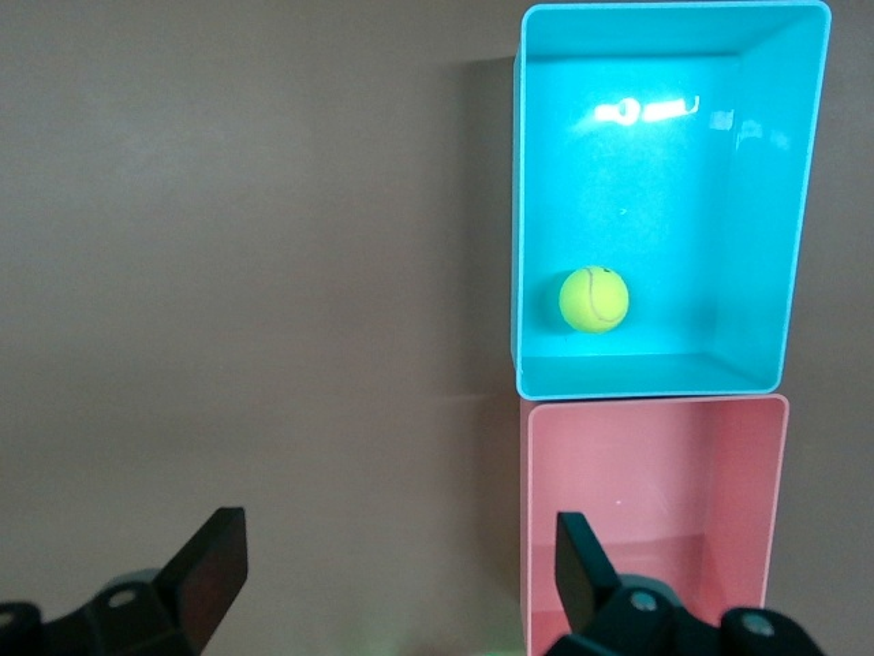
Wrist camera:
1. Could a parallel gripper set to 4 inches close around the yellow-green tennis ball?
Yes
2. How much distance separates the camera from the pink bin? In inches, please. Number only.
23.7
3. Quick one: depth of the yellow-green tennis ball? In inches, please. Number only.
19.4
